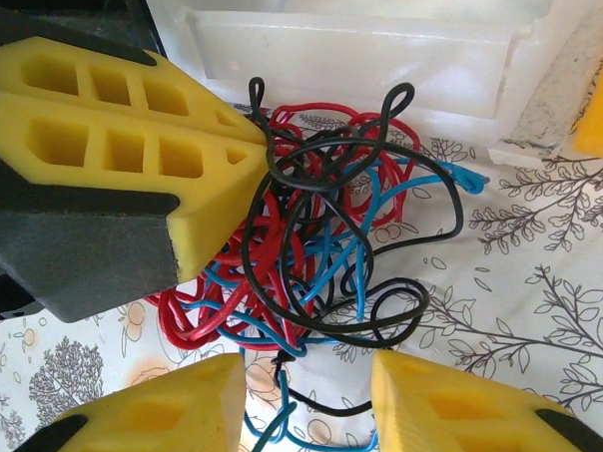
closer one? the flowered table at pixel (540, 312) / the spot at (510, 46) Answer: spot at (510, 46)
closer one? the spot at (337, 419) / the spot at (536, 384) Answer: spot at (536, 384)
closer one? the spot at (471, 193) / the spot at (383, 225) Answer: spot at (471, 193)
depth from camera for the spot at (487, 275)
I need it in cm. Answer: 11.7
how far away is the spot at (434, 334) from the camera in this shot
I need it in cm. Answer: 12.1
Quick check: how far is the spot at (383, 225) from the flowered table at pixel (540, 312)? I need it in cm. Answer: 5.2
